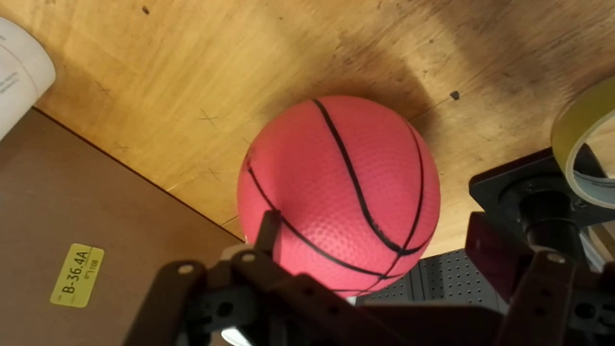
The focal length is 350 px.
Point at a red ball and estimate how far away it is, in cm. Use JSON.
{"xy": [338, 167], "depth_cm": 16.4}
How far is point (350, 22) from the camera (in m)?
0.193
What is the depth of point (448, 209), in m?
0.286
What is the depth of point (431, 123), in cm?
22.9
